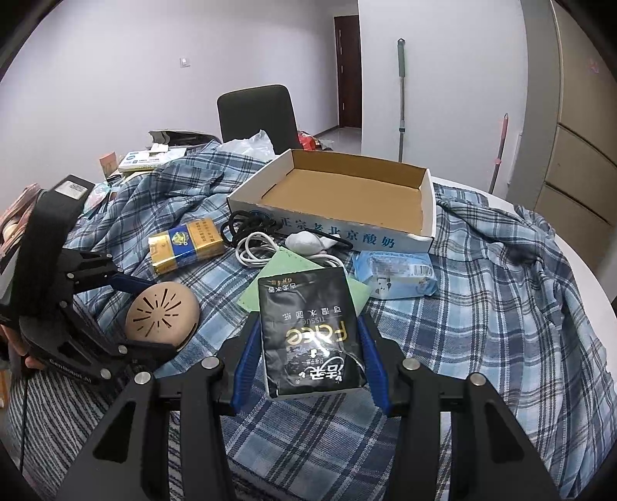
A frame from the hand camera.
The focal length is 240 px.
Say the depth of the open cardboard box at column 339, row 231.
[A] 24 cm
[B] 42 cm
A
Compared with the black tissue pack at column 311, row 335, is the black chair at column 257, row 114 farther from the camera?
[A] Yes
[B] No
A
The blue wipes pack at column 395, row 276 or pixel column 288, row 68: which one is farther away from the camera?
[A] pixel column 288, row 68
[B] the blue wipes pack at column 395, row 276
A
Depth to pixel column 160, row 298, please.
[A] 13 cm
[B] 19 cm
B
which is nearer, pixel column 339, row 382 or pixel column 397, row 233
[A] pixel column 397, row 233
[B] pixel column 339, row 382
B
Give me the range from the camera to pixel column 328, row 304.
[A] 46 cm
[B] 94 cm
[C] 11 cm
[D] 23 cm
C
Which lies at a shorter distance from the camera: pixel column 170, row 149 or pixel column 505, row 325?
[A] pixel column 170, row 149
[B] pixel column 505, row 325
B
